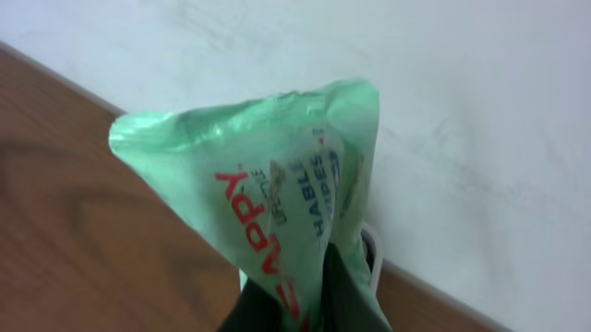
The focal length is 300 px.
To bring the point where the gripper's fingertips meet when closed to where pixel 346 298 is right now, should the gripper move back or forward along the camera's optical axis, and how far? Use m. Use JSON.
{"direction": "back", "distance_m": 0.031}

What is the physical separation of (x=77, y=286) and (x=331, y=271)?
232 mm

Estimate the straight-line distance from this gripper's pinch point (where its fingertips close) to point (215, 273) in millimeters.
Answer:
185

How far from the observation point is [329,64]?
0.626 ft

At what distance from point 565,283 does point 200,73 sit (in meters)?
0.333

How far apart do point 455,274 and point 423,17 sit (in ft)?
0.762

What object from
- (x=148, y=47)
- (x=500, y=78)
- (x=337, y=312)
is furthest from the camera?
(x=148, y=47)

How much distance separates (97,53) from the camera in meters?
0.274

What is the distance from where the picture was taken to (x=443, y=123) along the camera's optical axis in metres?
0.185

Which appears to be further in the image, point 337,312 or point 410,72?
point 410,72

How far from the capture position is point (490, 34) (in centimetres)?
14.5

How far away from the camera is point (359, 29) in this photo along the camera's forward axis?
16.9 cm

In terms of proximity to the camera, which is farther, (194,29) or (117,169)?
(117,169)

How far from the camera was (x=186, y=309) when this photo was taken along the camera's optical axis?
0.234m

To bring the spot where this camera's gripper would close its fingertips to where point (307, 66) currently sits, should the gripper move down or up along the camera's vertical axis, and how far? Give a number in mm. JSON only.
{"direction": "up", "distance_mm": 100}

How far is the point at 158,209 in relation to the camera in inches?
10.80

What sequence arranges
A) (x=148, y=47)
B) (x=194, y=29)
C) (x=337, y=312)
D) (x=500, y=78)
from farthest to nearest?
1. (x=148, y=47)
2. (x=194, y=29)
3. (x=500, y=78)
4. (x=337, y=312)

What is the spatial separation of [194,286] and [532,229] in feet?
0.851

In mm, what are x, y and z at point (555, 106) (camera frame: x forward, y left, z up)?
(155, -138, 31)

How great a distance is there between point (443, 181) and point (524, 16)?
11.1 cm

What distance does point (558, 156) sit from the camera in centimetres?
17.2

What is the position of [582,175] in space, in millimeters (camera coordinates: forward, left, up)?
(174, -169, -6)

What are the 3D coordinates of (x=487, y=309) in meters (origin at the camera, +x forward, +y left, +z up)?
(0.293, -0.192, -0.143)

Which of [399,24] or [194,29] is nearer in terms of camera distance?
[399,24]

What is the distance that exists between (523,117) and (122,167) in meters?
0.319

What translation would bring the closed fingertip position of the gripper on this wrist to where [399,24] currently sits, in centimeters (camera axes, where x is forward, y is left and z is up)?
(6.4, -5.7, 11.0)

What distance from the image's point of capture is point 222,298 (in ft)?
0.809
